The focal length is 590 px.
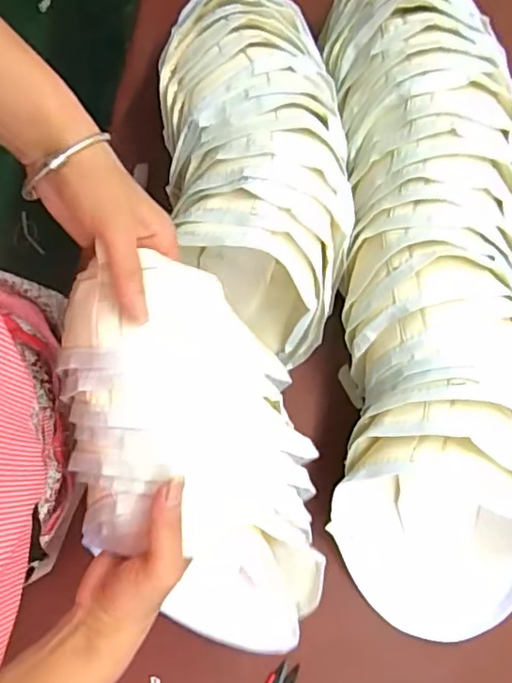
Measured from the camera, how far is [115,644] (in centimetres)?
37.6

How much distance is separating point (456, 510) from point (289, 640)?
19.2 cm

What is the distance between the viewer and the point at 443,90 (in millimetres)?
555

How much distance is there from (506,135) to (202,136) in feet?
0.90

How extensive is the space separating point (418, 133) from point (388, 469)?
301 millimetres

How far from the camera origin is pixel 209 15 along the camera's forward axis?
1.994ft

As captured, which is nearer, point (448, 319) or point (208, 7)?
point (448, 319)

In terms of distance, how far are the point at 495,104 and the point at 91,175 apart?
381 millimetres

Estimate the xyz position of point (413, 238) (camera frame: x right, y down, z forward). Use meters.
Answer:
(0.136, -0.088, 0.519)

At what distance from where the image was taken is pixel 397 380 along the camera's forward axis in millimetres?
523

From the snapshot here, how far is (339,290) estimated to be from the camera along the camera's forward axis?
61.6cm

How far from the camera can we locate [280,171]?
0.53 metres

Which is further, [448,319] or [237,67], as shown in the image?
[237,67]

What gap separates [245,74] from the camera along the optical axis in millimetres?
562

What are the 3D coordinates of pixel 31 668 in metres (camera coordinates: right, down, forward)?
(-0.145, 0.212, 0.365)

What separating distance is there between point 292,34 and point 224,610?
0.54 metres

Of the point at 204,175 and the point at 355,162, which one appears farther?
the point at 355,162

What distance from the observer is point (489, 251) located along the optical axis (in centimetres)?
51.7

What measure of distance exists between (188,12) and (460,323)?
43.0 centimetres

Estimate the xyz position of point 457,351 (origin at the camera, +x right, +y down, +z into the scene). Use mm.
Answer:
(169, 10, 496)

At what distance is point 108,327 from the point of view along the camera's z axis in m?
0.39
